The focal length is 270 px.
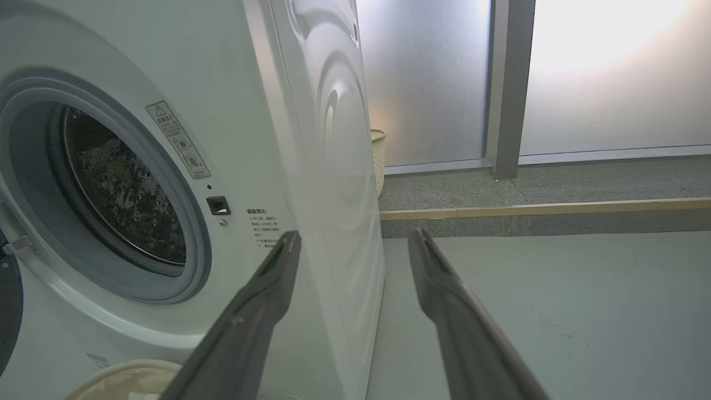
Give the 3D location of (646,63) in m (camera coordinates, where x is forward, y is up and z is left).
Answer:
(0.920, 0.484, -1.062)

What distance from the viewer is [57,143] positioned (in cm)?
39.2

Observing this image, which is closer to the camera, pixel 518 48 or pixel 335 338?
pixel 335 338

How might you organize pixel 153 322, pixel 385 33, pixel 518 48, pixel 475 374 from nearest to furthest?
pixel 475 374 → pixel 153 322 → pixel 518 48 → pixel 385 33

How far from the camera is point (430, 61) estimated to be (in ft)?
3.52

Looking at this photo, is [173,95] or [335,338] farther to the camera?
[335,338]

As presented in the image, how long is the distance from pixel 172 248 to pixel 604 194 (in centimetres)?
121.2

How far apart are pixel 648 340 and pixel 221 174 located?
87.9 cm

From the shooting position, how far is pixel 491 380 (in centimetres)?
5.6

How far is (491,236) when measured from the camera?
3.145 feet

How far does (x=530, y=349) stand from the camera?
580mm

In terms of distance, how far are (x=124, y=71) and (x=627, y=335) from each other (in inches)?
38.39

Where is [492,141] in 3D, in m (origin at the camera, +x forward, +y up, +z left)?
(1.076, 0.221, -0.554)

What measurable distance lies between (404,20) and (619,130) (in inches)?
37.58

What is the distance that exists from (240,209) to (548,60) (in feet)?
3.98

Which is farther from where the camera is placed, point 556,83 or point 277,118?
point 556,83

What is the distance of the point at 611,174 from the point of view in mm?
979

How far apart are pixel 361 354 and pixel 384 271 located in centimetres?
35.0

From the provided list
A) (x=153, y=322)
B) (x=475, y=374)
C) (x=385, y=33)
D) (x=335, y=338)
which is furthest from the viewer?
(x=385, y=33)

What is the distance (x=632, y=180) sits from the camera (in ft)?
3.00

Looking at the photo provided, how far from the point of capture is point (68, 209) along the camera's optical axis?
0.42 metres

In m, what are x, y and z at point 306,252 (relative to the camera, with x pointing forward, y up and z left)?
(0.282, -0.057, 0.048)

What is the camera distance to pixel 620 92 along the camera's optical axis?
98.3 centimetres
